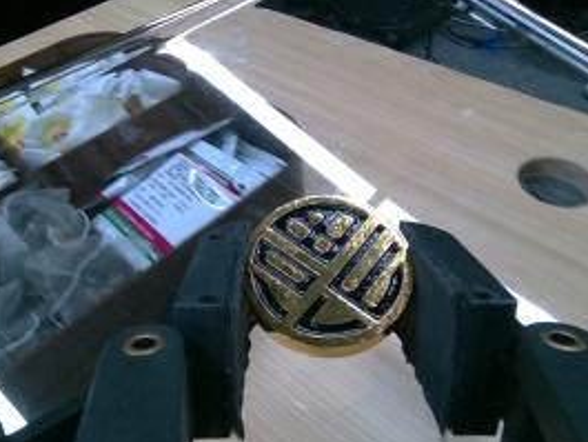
the depth at pixel x=298, y=252? [centimeters]
9.4 cm

I need to know which is nearer the camera, pixel x=240, y=203 or pixel x=347, y=221.
pixel x=347, y=221

Say the depth of pixel x=382, y=389. [centimeters]
23.5 cm

please estimate depth for pixel x=87, y=254
[centimeters]
23.1 cm

is pixel x=322, y=403 further away than 9.4 cm from cam
Yes or no?
yes

Where along the depth axis is pixel x=336, y=396, counting from the camera? [centimeters]
23.4 cm

Pixel x=347, y=221 to pixel x=322, y=403, how far? [centimeters]
16.2 cm

